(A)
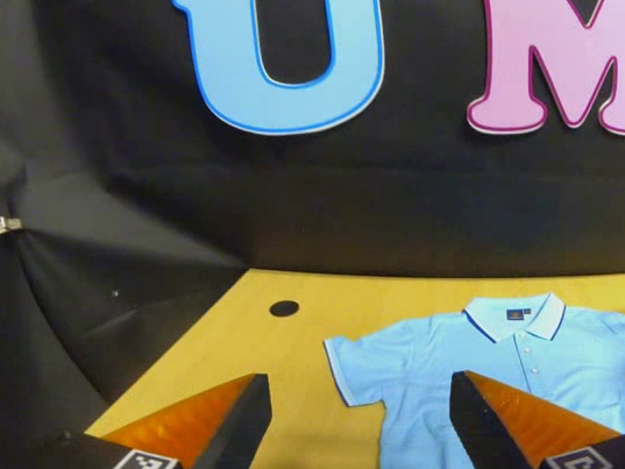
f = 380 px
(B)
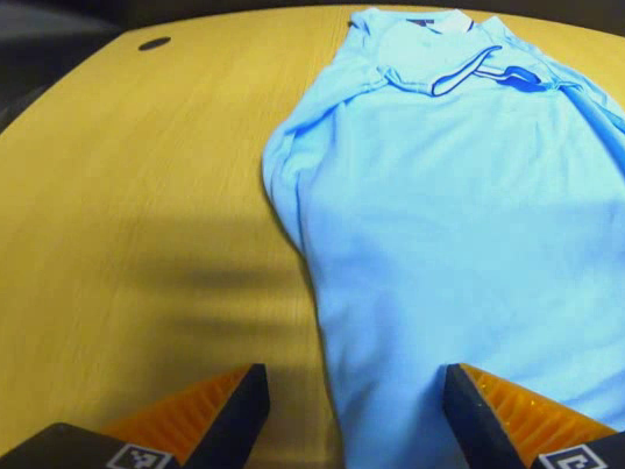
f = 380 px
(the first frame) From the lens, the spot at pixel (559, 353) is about 0.43 metres away.
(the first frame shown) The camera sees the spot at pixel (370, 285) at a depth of 0.69 metres.
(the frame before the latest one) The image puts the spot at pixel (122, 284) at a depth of 0.70 metres.
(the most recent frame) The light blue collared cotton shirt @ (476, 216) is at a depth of 0.20 metres.
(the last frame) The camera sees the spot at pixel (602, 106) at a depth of 0.25 metres.
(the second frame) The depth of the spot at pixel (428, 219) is 0.21 metres.
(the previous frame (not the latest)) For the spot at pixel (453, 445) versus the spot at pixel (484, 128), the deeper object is the spot at pixel (484, 128).
